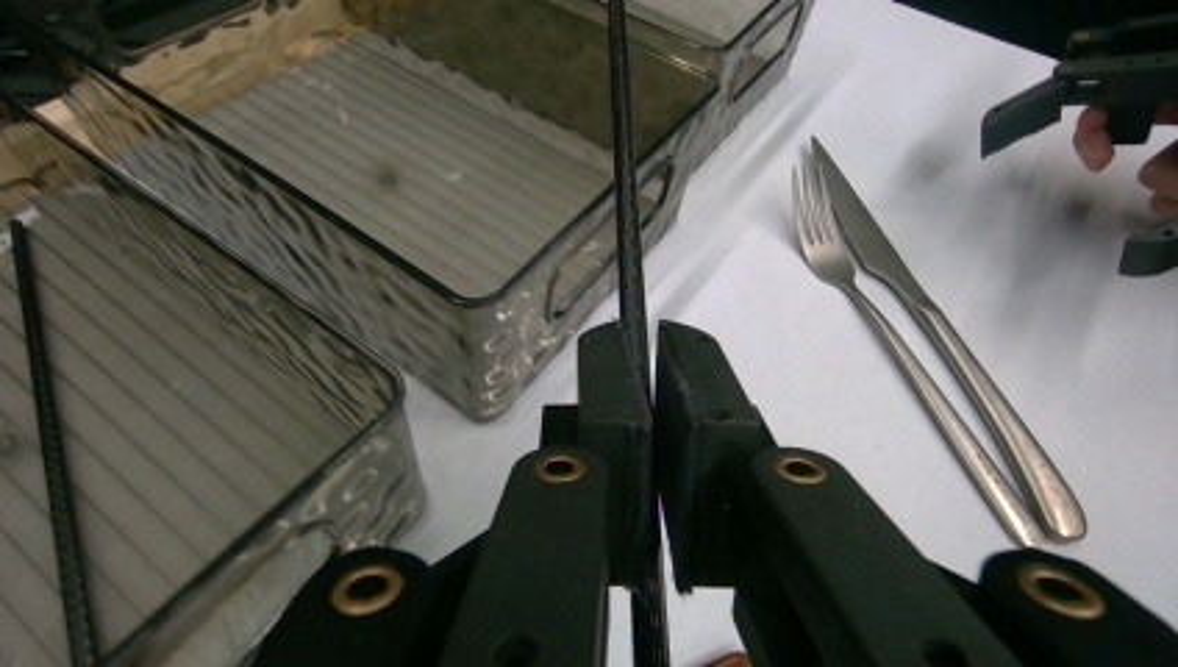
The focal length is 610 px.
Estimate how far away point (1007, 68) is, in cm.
41.8
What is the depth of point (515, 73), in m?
0.32
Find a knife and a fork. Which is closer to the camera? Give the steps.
Knife: at (1037, 476), depth ~ 23.8 cm
Fork: at (823, 245), depth ~ 30.3 cm
Depths: 23.8 < 30.3
Closer to the camera: knife
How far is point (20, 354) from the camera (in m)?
0.23
